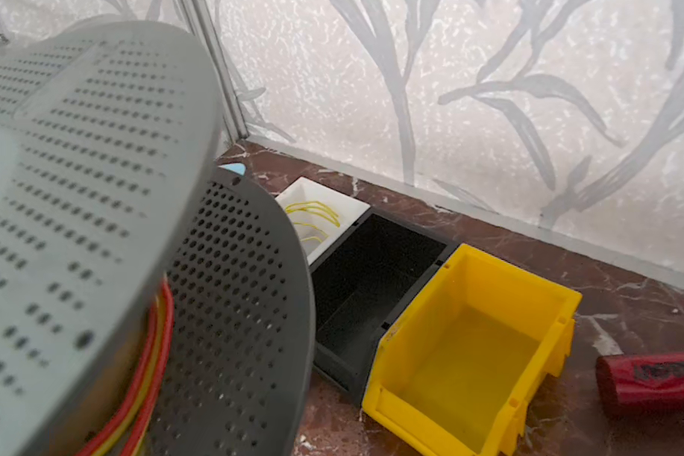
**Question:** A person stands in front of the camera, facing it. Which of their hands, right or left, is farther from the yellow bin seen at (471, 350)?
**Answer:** right

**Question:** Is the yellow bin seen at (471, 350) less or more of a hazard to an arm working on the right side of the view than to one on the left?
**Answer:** more

